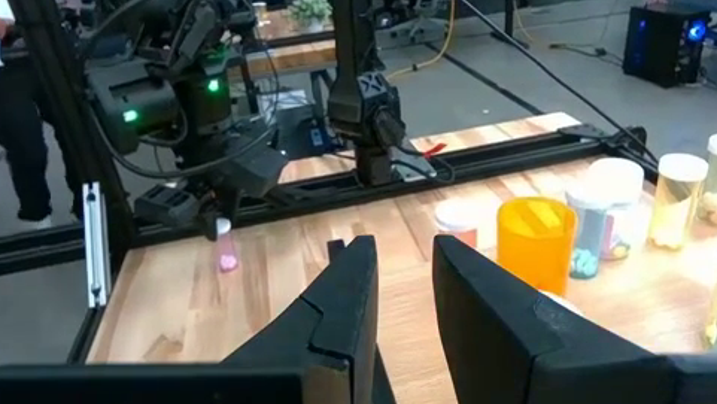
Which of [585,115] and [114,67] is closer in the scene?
[114,67]

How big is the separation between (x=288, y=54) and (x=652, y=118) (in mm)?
2390

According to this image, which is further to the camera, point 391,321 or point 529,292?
point 391,321

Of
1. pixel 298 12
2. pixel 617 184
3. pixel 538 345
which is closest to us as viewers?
pixel 538 345

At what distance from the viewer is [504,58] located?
13.742 feet

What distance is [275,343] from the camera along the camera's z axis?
6.2 cm

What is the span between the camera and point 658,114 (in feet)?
9.533

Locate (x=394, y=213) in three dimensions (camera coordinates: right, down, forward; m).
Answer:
(0.050, 0.016, 0.677)

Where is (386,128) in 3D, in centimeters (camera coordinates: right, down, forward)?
(3.8, -9.9, 65.4)

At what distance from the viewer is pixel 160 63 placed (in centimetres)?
43.0

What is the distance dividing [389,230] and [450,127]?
8.143ft

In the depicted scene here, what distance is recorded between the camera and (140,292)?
1.936 feet

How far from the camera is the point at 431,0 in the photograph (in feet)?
15.285

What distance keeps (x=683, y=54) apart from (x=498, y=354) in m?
3.849

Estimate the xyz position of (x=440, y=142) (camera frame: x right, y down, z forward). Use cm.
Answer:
(14.3, -10.4, 84.1)

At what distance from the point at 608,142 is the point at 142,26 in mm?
666

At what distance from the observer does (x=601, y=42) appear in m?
4.151

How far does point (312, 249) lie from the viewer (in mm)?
625

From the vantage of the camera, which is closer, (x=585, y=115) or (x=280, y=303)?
(x=280, y=303)

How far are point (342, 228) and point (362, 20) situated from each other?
0.270 metres

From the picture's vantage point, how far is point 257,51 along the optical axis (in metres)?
1.549

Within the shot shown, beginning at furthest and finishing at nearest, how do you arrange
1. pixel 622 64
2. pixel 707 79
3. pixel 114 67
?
1. pixel 622 64
2. pixel 707 79
3. pixel 114 67

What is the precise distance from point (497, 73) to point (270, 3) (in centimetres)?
246.8
